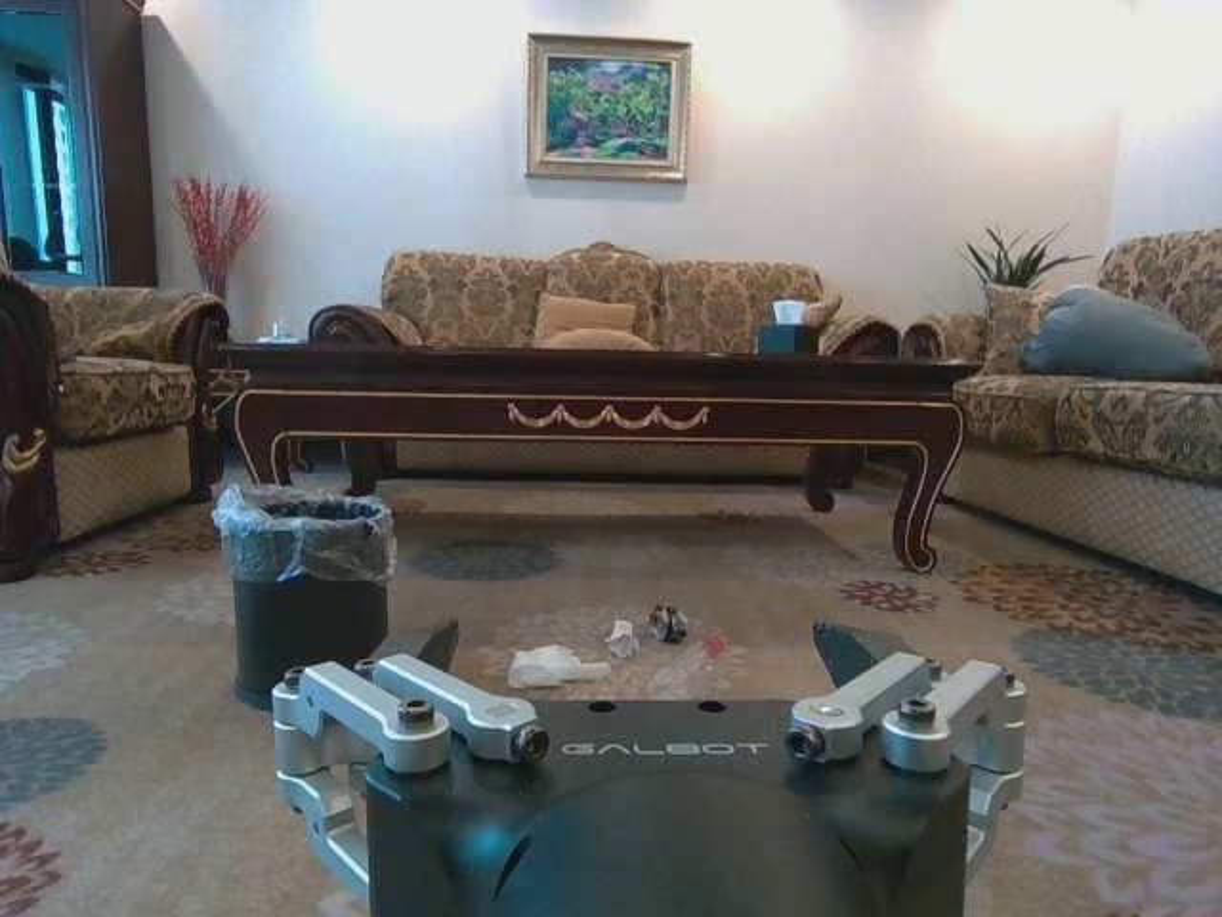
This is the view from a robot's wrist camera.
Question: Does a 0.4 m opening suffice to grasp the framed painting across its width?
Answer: no

